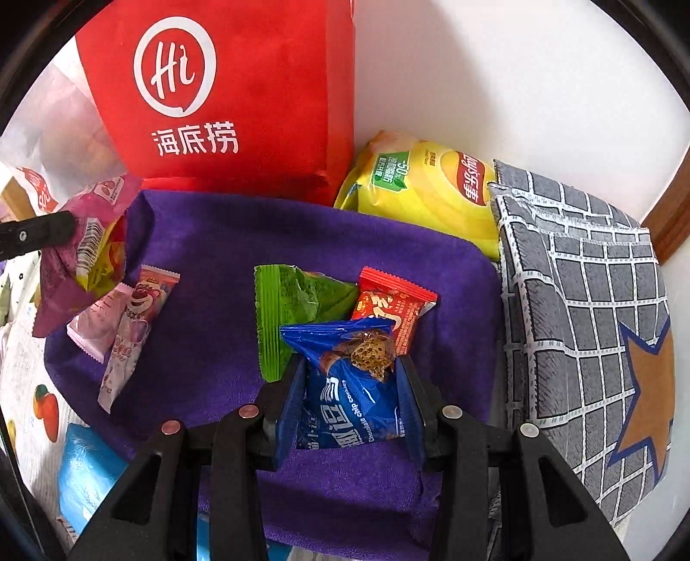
From the camera, how far is the surface at [520, 169]?
1: 14 in 2: 48 in 3: 26 in 4: 7 in
=> 4
Determine whether the surface at [285, 352] or the surface at [268, 461] is closer to the camera.
1: the surface at [285, 352] 2: the surface at [268, 461]
=> 2
In the actual world, the surface at [241, 412] is how far from the surface at [520, 169]?
1: 18 in 2: 4 in 3: 6 in 4: 11 in
=> 4
Can you tell if the surface at [158, 189] is closer to the camera than the surface at [241, 412]?
1: Yes 2: No
=> 2
What's nearer the camera in this picture, the surface at [235, 431] or the surface at [553, 399]?
1: the surface at [553, 399] 2: the surface at [235, 431]
=> 2
Distance of the surface at [285, 352] relative to the surface at [268, 461]?
1: 11 in 2: 6 in 3: 3 in
=> 3
How distant is the surface at [158, 189] from the surface at [553, 399]?
1: 55 in 2: 14 in 3: 35 in 4: 22 in
=> 2
